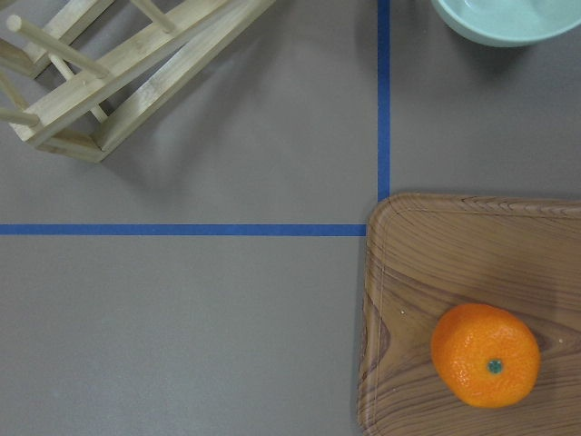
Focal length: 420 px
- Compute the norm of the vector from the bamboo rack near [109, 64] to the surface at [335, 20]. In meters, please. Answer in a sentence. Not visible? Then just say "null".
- It's about 0.185 metres.
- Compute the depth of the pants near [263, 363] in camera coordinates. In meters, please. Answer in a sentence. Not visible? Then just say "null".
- null
